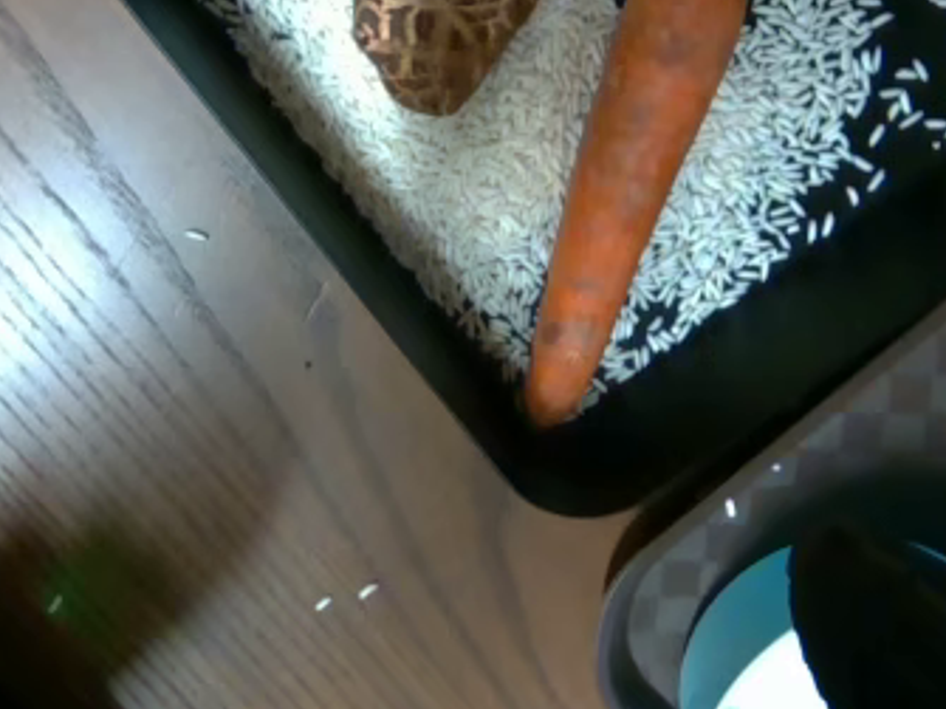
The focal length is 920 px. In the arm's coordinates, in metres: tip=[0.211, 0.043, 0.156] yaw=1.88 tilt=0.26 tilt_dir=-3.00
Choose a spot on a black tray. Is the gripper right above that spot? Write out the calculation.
Black tray: pixel (679, 425)
Where the gripper would land: (335, 259)
Offset right in the image ≈ 0.094 m
Offset up in the image ≈ -0.045 m
Image right, in the arm's axes = (cos(yaw), sin(yaw)) = (cos(1.88), sin(1.88)) = (-0.304, 0.953)
Image up, in the arm's axes = (-sin(yaw), cos(yaw)) = (-0.953, -0.304)
Move = offset right × image right + offset up × image up = 0.094 × (-0.304, 0.953) + (-0.045) × (-0.953, -0.304) = (0.014, 0.103) m
New position = tip + move = (0.211, 0.043) + (0.014, 0.103) = (0.225, 0.146) m
Distance to move = √(0.014² + 0.103²) = 0.104 m
Lined up (within 0.02 m)? 0.104 ≥ 0.02, so no
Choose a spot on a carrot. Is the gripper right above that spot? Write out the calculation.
Carrot: pixel (684, 4)
Where the gripper would land: (335, 259)
Offset right in the image ≈ 0.082 m
Offset up in the image ≈ 0.066 m
Image right, in the arm's axes = (cos(yaw), sin(yaw)) = (cos(1.88), sin(1.88)) = (-0.304, 0.953)
Image up, in the arm's axes = (-sin(yaw), cos(yaw)) = (-0.953, -0.304)
Move = offset right × image right + offset up × image up = 0.082 × (-0.304, 0.953) + 0.066 × (-0.953, -0.304) = (-0.088, 0.058) m
New position = tip + move = (0.211, 0.043) + (-0.088, 0.058) = (0.123, 0.101) m
Distance to move = √((-0.088)² + 0.058²) = 0.105 m
Lined up (within 0.02 m)? 0.105 ≥ 0.02, so no
